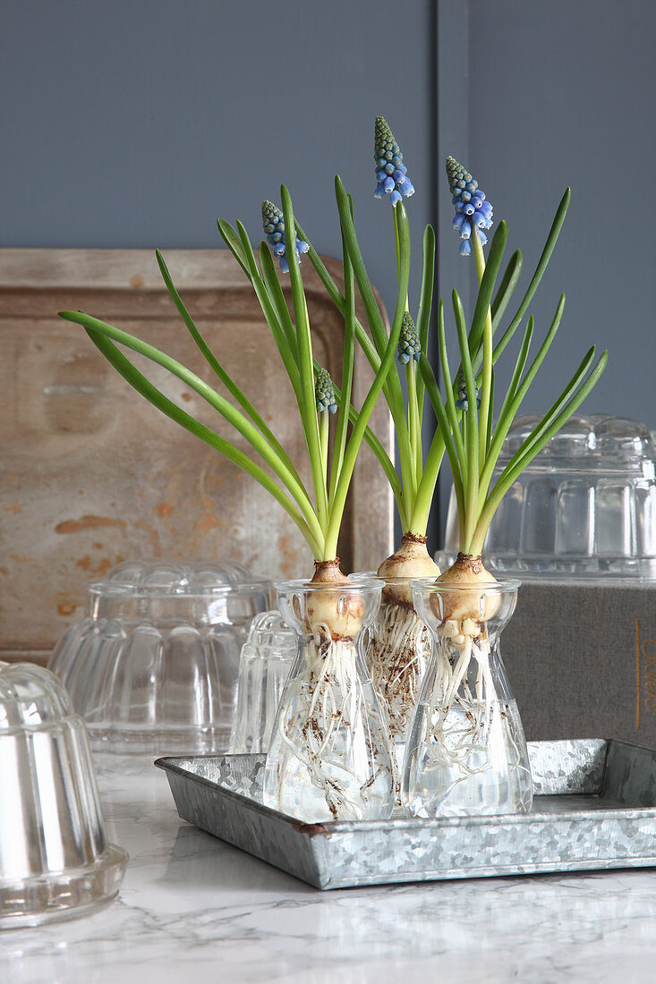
Of the spot at (41, 831) and the green strap-shaped leaf at (203, 434), which lies nearer to the camera?
(A) the green strap-shaped leaf at (203, 434)
(B) the spot at (41, 831)
B
how far away is the clear glass jar at (329, 711) from the camera in this shot
(A) 49.9 in
(B) 11.9 in
(C) 24.4 in
(D) 5.8 in
C
How far back from the lens is the grape hyacinth plant at (467, 596)?
(A) 45.2 in
(B) 83.2 in
(C) 153.1 in
(D) 24.6 in
D
How far is the clear glass jar at (329, 711) located from the grape hyacinth plant at (467, 596)?
(A) 1.6 in
(B) 0.5 in
(C) 0.9 in
(D) 2.8 in
D
Checking: how far is the spot at (61, 768) from my camera right now?
(A) 22.9 in
(B) 47.0 in
A
what is distance between the spot at (174, 646) and the green strap-shaped leaf at (203, 434)
(A) 12.7 in
(B) 24.0 in
A
Where along the depth axis is the spot at (174, 646), counting from the camera?
(A) 37.5 in
(B) 70.5 in
(C) 248.7 in
(D) 132.4 in
A
Report the depth value at the spot at (564, 611).
(A) 35.8 in
(B) 72.4 in
(C) 146.6 in
(D) 296.9 in
A
